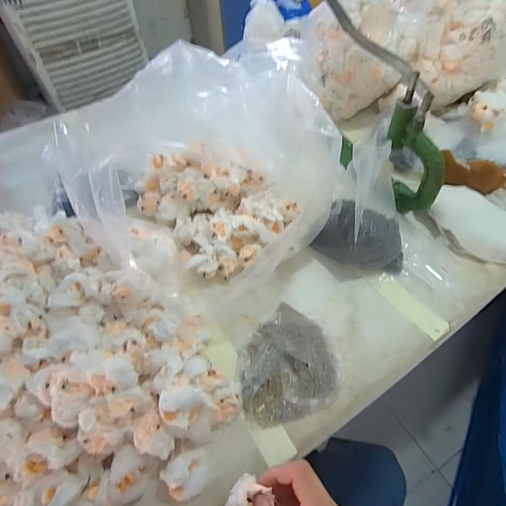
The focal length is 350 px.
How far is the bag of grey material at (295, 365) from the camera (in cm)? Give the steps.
Edges: (283, 303), (283, 423)
True size ≈ 18.6 cm
Apparent size = 423 - 303 = 120 px
Depth = focal length · true size / apparent size = 350 · 18.6 / 120 = 54.3 cm
